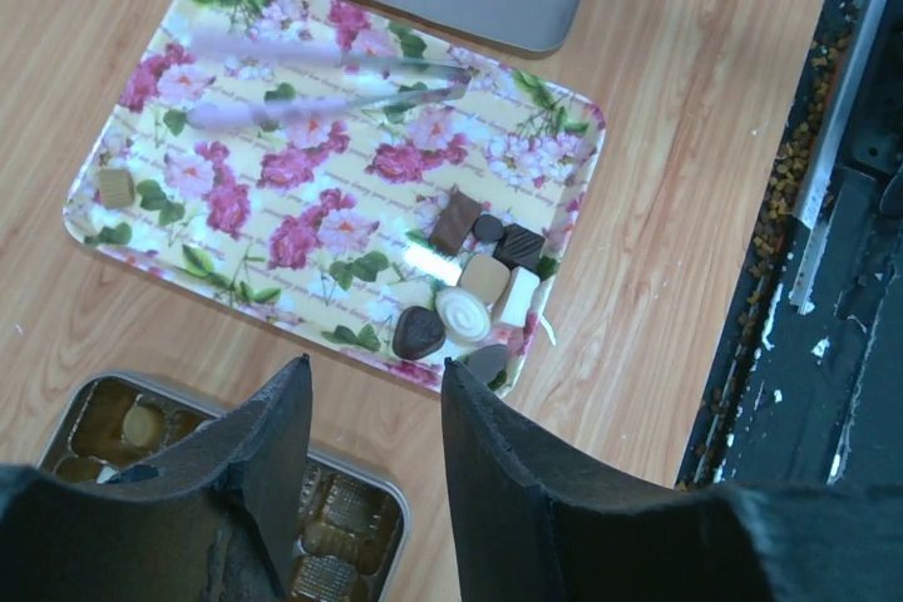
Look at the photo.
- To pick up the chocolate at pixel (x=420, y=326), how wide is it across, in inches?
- 1.1 in
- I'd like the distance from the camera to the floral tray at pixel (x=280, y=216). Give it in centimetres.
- 34.5 cm
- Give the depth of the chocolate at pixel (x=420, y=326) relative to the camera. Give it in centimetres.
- 32.1 cm
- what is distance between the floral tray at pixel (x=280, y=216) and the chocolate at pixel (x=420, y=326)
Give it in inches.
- 4.5 in
